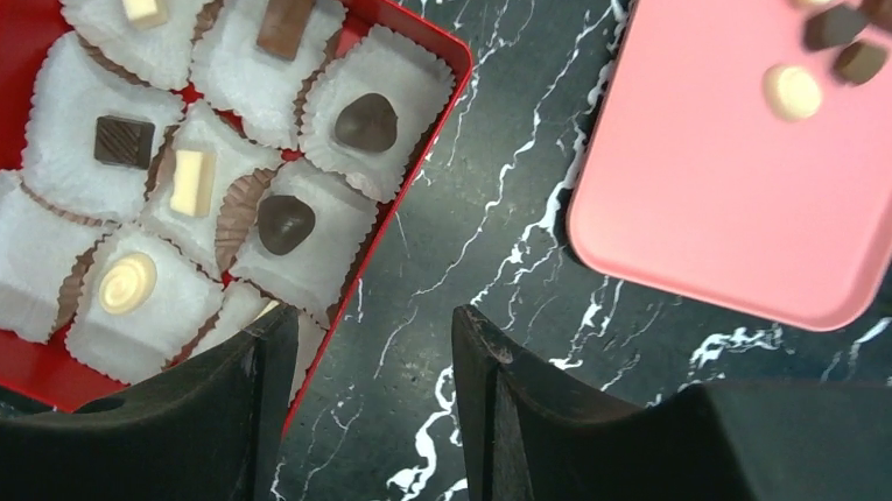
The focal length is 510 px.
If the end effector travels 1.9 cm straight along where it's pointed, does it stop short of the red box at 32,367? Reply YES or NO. YES
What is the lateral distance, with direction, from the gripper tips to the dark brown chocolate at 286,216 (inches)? Best guess: 2.1 in to the left.
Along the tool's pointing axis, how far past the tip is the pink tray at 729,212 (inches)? The pink tray at 729,212: 5.7 in.
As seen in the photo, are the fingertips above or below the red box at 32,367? In the photo, the fingertips are above the red box at 32,367.
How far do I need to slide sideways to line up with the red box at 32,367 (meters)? Close to 0.185 m to the left.
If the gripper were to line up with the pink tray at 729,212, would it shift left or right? Right for the pink tray at 729,212.
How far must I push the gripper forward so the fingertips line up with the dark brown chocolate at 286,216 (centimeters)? I'd say 11.6 cm.
